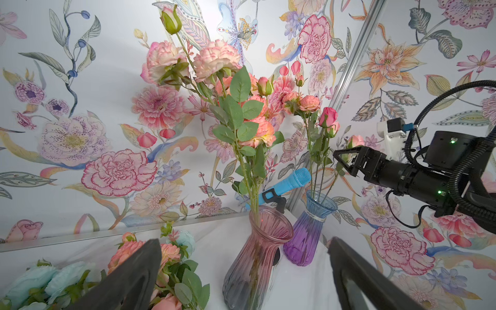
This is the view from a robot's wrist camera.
Which of the two gets the larger horizontal pixel coordinate, the ribbed pink vase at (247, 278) or the pink bud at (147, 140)?
the ribbed pink vase

If you flipped this picture across its vertical axis, on which side of the pink bud would the ribbed pink vase be: left or right?
left

With image rows numbered from the top starting at zero, is the row number of the ribbed pink vase smaller than that of the pink bud?
no

From the camera's view, which way would the blue microphone have to be slid to move it away from the gripper, right or left?
right

Which of the gripper's sides, right or left, faces away from the blue microphone from the wrist camera's view?
left

